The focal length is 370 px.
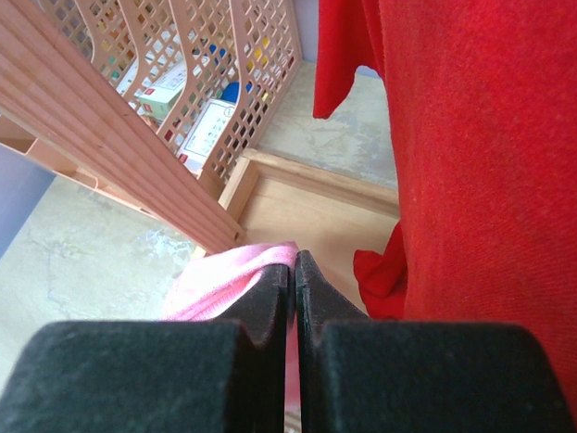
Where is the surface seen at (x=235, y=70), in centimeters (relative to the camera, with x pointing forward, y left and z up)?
(55.7, 8.1, 22.3)

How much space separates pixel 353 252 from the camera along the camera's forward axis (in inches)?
17.55

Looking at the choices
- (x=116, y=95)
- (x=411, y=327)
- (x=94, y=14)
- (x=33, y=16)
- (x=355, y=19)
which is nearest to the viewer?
(x=411, y=327)

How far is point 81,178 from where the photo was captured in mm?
517

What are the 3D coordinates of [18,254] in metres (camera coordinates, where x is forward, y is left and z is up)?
(0.533, 0.395, -0.055)

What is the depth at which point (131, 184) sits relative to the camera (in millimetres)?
251

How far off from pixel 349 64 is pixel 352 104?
0.260 meters

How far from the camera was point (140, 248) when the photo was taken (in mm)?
502

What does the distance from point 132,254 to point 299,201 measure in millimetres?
240

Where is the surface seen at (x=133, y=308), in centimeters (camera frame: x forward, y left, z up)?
(47.4, 20.1, -11.9)

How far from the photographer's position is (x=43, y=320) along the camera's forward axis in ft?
1.608

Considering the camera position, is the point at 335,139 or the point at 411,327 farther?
the point at 335,139

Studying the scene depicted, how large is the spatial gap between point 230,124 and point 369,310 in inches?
10.81

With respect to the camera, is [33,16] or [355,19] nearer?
[33,16]

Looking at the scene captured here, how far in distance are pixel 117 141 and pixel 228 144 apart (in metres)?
0.247

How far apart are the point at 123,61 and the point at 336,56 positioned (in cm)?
43.1

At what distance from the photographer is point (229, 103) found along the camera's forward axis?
0.508 meters

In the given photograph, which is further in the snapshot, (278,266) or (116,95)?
(116,95)

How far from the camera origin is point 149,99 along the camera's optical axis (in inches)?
19.60

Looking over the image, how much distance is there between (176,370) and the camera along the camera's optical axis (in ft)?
0.105

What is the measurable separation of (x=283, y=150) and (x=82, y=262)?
1.057ft

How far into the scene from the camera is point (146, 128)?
245 millimetres

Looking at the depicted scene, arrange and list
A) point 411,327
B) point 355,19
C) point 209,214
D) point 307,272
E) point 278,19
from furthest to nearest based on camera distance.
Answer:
point 278,19
point 209,214
point 355,19
point 307,272
point 411,327
